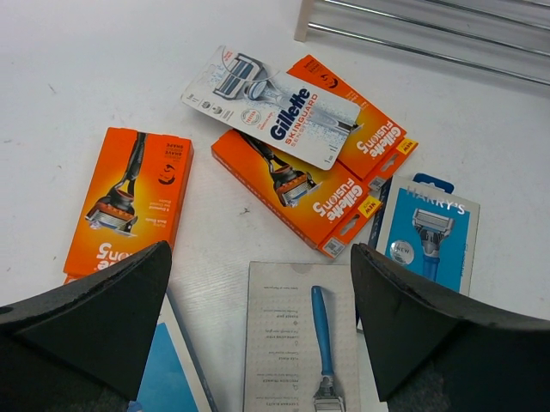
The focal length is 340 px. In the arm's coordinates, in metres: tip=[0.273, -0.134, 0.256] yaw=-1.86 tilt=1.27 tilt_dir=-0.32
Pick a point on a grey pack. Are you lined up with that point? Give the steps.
Grey pack: pixel (301, 343)
Spot straight below the gripper: (246, 302)
Error right in the picture ≈ 0.055 m
Error up in the picture ≈ -0.039 m
Picture right, in the arm's axes = (cos(yaw), sin(yaw)) = (cos(-1.86), sin(-1.86)) = (-0.285, -0.958)
Picture up, in the arm's axes = (-sin(yaw), cos(yaw)) = (0.958, -0.285)
Move = error right × picture right + error up × picture up = 0.055 × (-0.285, -0.958) + (-0.039) × (0.958, -0.285) = (-0.053, -0.042) m
New position = tip + move = (0.273, -0.134) + (-0.053, -0.042) = (0.220, -0.176) m
Length of the move = √((-0.053)² + (-0.042)²) = 0.068 m
Lined up (within 0.02 m)? 0.068 ≥ 0.02, so no
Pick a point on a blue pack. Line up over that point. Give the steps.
Blue pack: pixel (168, 378)
Spot straight below the gripper: (246, 302)
Error right in the picture ≈ -0.068 m
Error up in the picture ≈ -0.070 m
Picture right, in the arm's axes = (cos(yaw), sin(yaw)) = (cos(-1.86), sin(-1.86)) = (-0.285, -0.958)
Picture up, in the arm's axes = (-sin(yaw), cos(yaw)) = (0.958, -0.285)
Move = error right × picture right + error up × picture up = -0.068 × (-0.285, -0.958) + (-0.070) × (0.958, -0.285) = (-0.048, 0.085) m
New position = tip + move = (0.273, -0.134) + (-0.048, 0.085) = (0.225, -0.049) m
Length of the move = √((-0.048)² + 0.085²) = 0.098 m
Lined up to begin with (within 0.02 m)? 0.098 ≥ 0.02, so no
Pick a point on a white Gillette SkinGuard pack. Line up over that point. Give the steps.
White Gillette SkinGuard pack: pixel (271, 107)
Spot straight below the gripper: (246, 302)
Error right in the picture ≈ 0.018 m
Error up in the picture ≈ 0.226 m
Picture right, in the arm's axes = (cos(yaw), sin(yaw)) = (cos(-1.86), sin(-1.86)) = (-0.285, -0.958)
Picture up, in the arm's axes = (-sin(yaw), cos(yaw)) = (0.958, -0.285)
Move = error right × picture right + error up × picture up = 0.018 × (-0.285, -0.958) + 0.226 × (0.958, -0.285) = (0.211, -0.082) m
New position = tip + move = (0.273, -0.134) + (0.211, -0.082) = (0.484, -0.216) m
Length of the move = √(0.211² + (-0.082)²) = 0.226 m
Lined up to begin with (within 0.02 m)? 0.226 ≥ 0.02, so no
